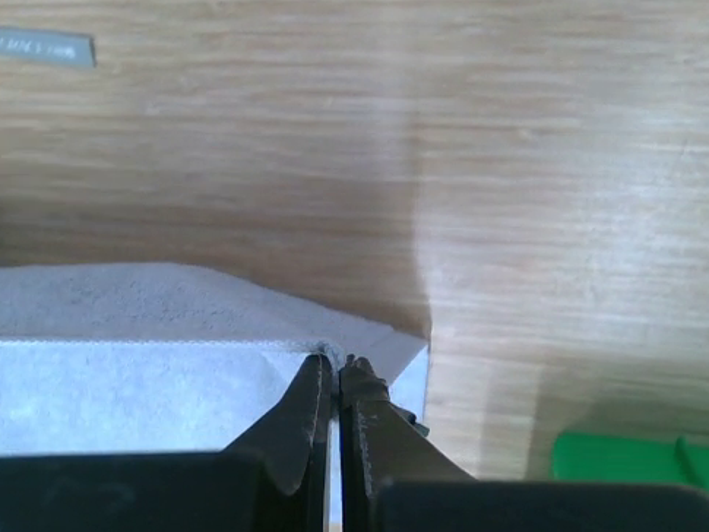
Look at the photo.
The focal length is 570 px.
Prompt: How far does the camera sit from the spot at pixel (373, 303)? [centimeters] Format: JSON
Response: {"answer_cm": 26.0}

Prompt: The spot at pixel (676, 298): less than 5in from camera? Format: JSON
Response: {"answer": false}

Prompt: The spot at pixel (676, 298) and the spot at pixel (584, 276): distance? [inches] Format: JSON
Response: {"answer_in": 1.5}

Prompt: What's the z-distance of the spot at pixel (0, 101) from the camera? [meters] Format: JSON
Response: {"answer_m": 0.263}

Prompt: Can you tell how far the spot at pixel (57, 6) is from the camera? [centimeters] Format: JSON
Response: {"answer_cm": 24.4}

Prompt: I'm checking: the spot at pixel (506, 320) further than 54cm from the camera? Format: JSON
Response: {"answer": false}

